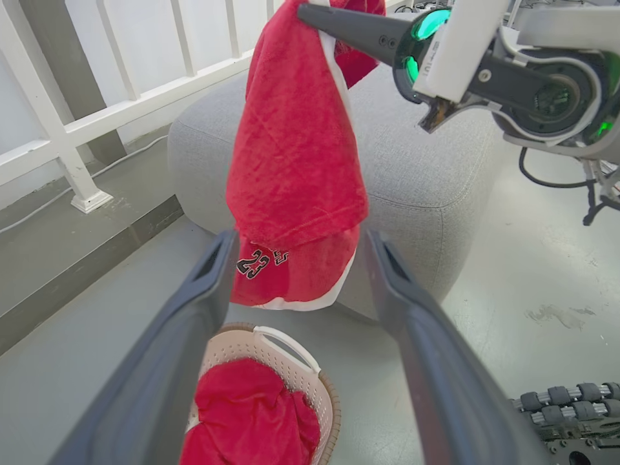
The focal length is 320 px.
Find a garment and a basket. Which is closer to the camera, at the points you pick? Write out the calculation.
Garment: at (295, 191), depth ≈ 20.7 cm
Basket: at (241, 341), depth ≈ 47.4 cm
Comparison: 20.7 < 47.4
Answer: garment
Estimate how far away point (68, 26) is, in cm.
73.4
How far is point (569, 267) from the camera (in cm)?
72.1
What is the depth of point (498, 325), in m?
0.620
